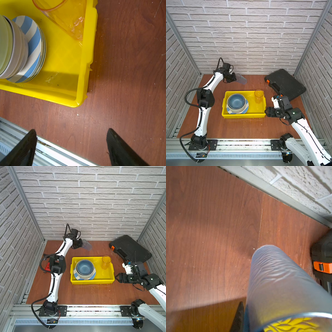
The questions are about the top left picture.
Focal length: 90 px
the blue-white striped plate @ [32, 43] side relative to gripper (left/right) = left
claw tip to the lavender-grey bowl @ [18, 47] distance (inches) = 8.8
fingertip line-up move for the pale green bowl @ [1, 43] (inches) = left: 5.5 / up: 2.6
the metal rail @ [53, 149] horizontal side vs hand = left
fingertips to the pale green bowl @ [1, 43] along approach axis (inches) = 5.6
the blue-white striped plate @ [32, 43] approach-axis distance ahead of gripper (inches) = 9.4
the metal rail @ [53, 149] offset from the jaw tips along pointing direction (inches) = 4.5
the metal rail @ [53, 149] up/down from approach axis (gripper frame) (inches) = down: 9.3
